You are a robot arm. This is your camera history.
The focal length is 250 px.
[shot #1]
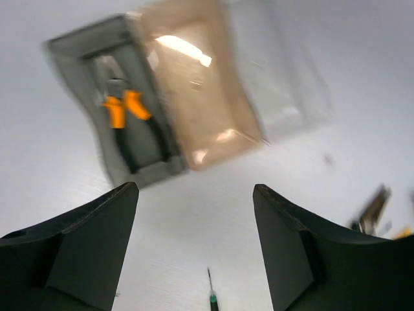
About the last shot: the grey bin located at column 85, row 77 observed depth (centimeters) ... 28.8
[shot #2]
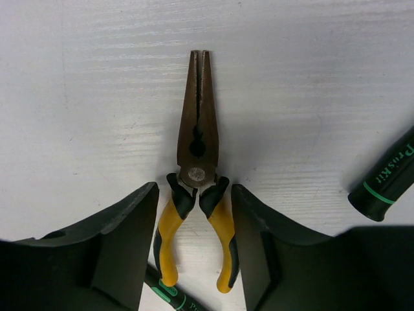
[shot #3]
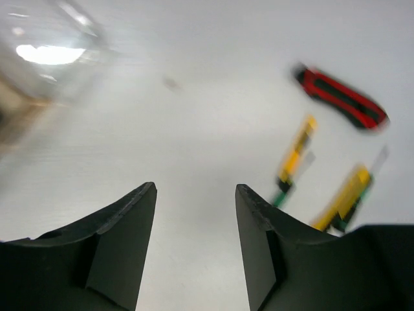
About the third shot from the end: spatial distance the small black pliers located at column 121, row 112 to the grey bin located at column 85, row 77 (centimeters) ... 5.7
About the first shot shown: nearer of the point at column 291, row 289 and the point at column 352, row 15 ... point at column 291, row 289
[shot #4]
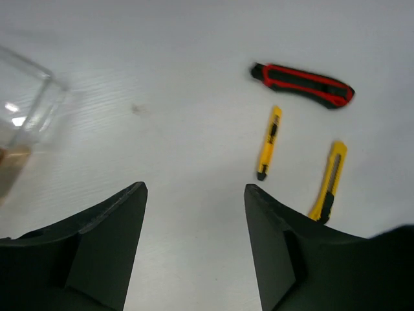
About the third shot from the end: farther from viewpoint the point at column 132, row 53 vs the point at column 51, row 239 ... point at column 132, row 53
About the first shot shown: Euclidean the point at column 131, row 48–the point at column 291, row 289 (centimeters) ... 28.4
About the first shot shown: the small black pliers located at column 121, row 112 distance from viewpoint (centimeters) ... 29.2
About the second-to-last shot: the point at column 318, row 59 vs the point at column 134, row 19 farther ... point at column 318, row 59
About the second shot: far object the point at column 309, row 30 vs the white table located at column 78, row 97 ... white table located at column 78, row 97
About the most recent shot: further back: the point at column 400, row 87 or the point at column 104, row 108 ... point at column 400, row 87
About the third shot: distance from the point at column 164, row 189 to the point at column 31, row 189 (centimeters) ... 14.7
